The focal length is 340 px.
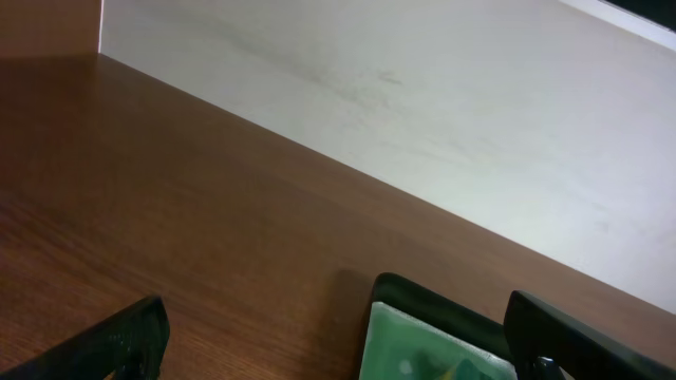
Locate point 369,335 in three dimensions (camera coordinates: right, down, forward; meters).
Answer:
(0.026, 0.133, 0.315)

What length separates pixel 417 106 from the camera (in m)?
0.579

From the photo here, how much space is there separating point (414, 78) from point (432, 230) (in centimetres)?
25.0

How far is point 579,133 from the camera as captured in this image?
1.803ft

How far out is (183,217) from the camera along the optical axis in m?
0.357

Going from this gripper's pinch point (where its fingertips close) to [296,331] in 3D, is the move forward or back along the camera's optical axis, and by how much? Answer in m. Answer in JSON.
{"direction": "forward", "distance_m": 0.200}

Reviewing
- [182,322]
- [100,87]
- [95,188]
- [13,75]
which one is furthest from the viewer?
[100,87]

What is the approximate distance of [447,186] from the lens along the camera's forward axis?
62.7 cm

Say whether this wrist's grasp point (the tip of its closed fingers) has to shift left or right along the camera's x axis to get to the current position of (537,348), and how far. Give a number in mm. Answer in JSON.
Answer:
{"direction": "right", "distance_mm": 48}

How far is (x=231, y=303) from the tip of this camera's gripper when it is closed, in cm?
22.9

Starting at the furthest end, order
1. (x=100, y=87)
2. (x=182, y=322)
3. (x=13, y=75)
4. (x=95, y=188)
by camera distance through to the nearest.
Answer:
(x=100, y=87)
(x=13, y=75)
(x=95, y=188)
(x=182, y=322)

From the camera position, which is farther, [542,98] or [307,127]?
[307,127]

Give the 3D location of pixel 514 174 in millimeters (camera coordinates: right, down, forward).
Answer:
(303, -27, 596)

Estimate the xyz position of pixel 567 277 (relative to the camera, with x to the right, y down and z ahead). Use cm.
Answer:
(40.3, 15.5, 60.6)

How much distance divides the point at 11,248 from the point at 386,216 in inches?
16.55

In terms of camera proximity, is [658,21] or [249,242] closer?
[249,242]

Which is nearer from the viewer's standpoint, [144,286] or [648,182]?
[144,286]

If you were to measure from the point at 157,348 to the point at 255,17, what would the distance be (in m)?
0.590

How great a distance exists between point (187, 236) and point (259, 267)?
7.7 cm

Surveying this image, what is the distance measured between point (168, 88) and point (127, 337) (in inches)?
25.17

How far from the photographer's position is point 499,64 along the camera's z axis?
1.743ft

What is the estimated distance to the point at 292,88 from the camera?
1.988 feet

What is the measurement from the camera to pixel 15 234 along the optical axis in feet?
0.879

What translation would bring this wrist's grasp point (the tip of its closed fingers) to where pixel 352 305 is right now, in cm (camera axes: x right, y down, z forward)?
(1.2, 8.3, 25.2)

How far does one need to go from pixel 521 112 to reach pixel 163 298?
22.00 inches

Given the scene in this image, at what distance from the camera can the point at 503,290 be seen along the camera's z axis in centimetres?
48.3

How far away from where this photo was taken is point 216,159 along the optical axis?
47.5 cm
